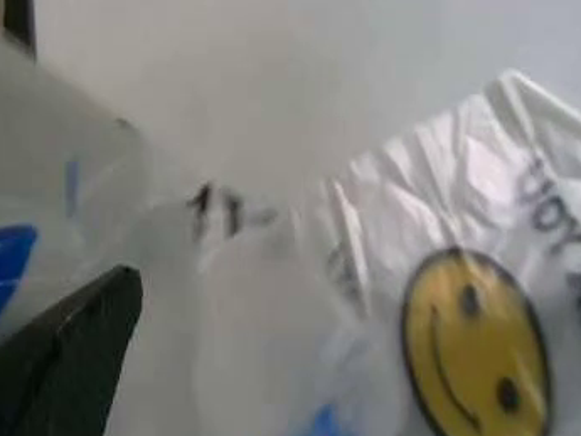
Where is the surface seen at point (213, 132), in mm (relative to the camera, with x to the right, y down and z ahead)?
(-79, -65, 565)

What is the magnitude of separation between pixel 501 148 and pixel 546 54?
8.4 centimetres

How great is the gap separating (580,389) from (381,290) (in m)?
0.140

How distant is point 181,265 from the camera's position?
1.712ft

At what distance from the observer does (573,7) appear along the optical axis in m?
0.447

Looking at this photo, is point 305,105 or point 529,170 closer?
point 529,170

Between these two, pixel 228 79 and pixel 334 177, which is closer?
pixel 334 177

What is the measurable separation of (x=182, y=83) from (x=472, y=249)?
35.7cm

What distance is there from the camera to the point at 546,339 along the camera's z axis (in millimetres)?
345

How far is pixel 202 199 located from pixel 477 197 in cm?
26.3

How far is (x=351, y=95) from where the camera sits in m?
0.508

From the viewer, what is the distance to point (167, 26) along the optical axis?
652mm

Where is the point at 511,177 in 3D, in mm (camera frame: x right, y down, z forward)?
(162, -22, 398)

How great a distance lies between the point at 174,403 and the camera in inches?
18.68

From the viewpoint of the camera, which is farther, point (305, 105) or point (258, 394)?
point (305, 105)

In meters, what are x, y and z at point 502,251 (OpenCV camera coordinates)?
(0.147, 0.018, 0.374)

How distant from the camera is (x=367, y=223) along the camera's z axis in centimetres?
42.1

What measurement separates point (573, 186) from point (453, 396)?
13.9 cm

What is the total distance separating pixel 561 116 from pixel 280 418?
0.268 m

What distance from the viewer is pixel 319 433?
0.389 meters

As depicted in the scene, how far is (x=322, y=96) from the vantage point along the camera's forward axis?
52.2 cm
